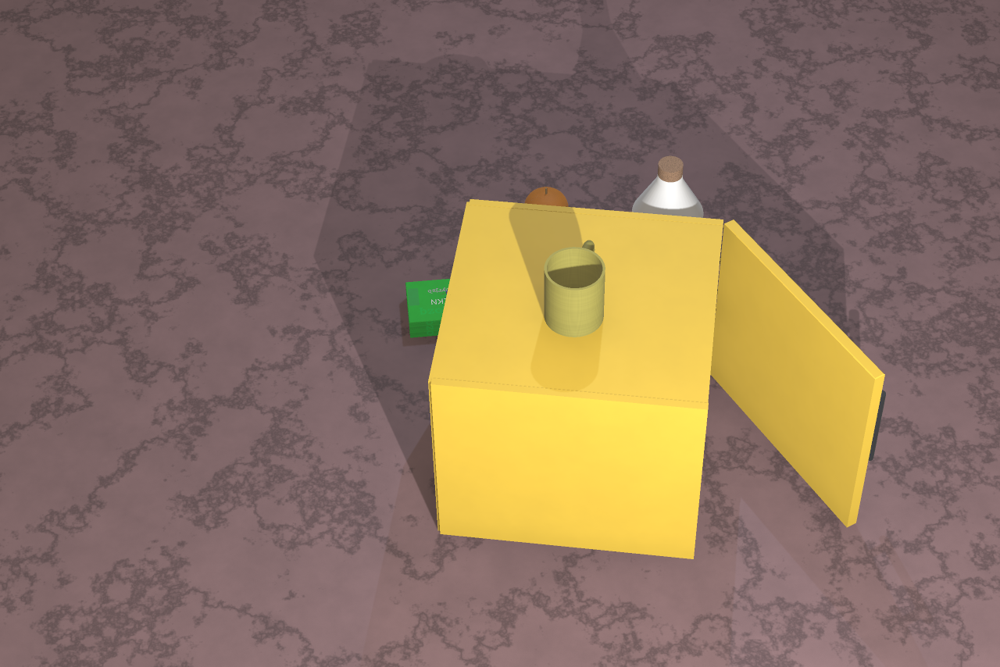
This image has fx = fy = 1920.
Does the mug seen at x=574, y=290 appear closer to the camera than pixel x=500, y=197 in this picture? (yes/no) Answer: yes
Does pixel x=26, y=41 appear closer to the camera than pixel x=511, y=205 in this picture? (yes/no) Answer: no
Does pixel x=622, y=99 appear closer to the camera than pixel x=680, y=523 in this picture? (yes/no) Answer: no
